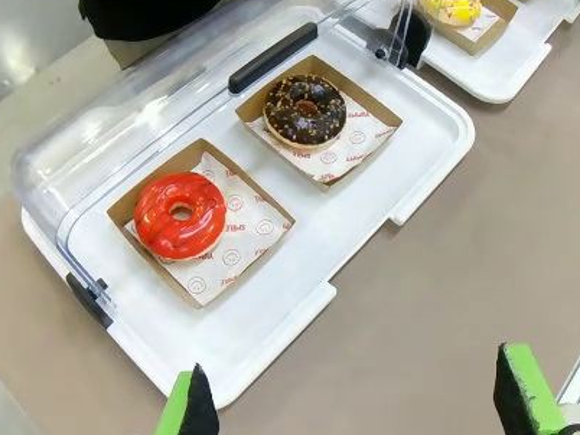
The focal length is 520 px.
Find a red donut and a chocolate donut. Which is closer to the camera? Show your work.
Red donut: at (170, 236), depth: about 48.1 cm
Chocolate donut: at (305, 108), depth: about 57.0 cm
Comparison: 48.1 < 57.0
Closer: red donut
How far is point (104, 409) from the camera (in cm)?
44.2
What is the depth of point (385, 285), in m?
0.53
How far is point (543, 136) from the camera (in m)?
0.64
